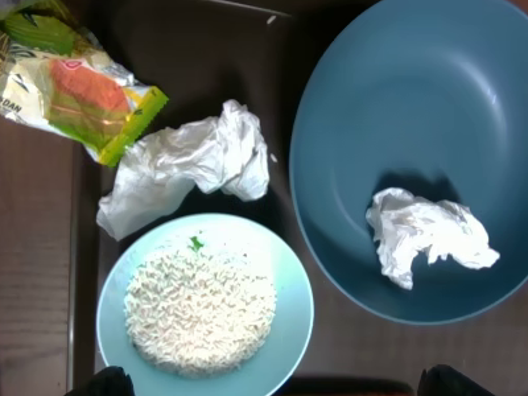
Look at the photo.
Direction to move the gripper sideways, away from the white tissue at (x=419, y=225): left.
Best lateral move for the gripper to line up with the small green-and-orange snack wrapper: left.
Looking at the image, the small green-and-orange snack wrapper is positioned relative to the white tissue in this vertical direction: up.
